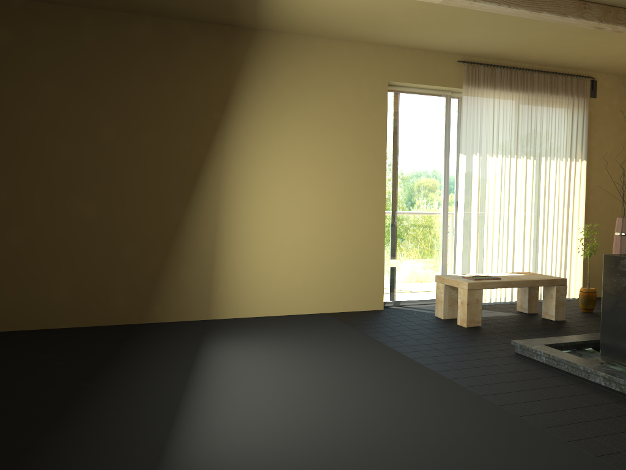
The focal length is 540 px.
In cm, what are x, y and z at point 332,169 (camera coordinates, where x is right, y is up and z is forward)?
(19, 55, 529)

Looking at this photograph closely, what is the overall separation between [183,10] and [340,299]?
9.80 ft

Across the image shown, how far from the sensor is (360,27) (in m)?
4.89

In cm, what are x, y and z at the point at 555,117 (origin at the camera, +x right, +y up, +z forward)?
(274, 124, 613)

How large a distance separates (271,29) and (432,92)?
1.90 metres

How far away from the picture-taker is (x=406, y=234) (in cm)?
579

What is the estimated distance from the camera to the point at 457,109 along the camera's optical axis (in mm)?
5964

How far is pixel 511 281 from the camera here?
4.91 metres

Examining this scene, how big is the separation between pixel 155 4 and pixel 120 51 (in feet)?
1.69

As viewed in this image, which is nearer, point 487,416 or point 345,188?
point 487,416

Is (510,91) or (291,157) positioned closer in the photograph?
(291,157)

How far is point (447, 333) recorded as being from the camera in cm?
453

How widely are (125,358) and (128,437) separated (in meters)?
1.32

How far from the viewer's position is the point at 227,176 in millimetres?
4945

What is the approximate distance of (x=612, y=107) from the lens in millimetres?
6471

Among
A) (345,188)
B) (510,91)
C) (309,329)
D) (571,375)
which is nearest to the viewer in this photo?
(571,375)

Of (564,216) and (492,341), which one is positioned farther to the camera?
(564,216)

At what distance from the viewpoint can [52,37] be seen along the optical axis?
4.41 metres

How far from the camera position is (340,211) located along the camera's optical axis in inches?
210

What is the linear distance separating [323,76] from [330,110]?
1.07 ft

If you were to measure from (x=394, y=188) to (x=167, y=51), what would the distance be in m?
2.61

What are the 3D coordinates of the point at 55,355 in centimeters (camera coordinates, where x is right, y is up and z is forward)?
(-177, -88, 373)

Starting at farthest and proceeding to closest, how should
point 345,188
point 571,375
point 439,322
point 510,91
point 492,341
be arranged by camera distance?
point 510,91, point 345,188, point 439,322, point 492,341, point 571,375
